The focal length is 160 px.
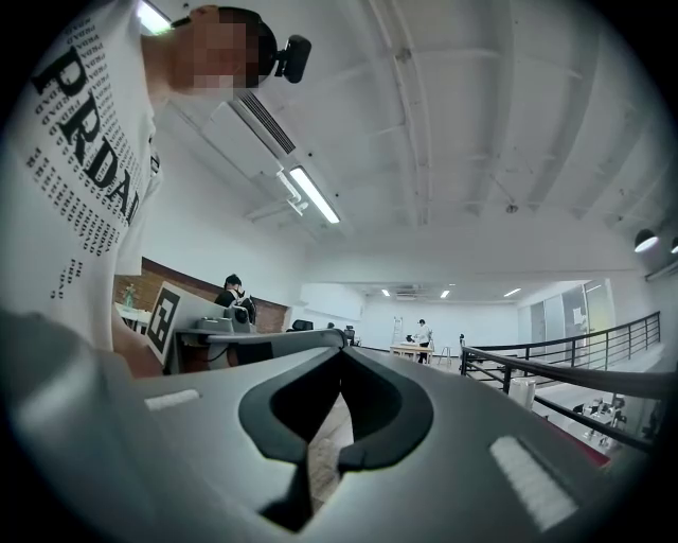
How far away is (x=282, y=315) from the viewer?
350.5 centimetres

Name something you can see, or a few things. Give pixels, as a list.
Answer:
- kettle (521, 392)

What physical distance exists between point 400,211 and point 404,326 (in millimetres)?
4734

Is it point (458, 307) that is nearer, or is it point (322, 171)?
point (322, 171)

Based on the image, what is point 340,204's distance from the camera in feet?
9.50

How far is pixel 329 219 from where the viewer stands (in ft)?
8.18

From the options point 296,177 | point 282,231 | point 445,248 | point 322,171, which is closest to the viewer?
point 296,177

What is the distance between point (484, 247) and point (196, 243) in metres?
4.87

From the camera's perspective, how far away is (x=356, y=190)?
254.0 centimetres

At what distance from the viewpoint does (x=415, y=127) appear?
140.5 cm

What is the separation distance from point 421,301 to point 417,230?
3.92 metres

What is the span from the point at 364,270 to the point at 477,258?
2.22 metres

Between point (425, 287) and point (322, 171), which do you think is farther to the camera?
point (425, 287)

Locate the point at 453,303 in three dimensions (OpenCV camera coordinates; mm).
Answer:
(4394, 1381, 5398)

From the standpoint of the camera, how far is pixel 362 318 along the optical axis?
6.63 meters

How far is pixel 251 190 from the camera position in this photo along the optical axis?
7.795 feet

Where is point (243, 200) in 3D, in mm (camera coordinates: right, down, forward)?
(-1807, -1237, 2484)

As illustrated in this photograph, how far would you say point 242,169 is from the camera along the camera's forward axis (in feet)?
5.13
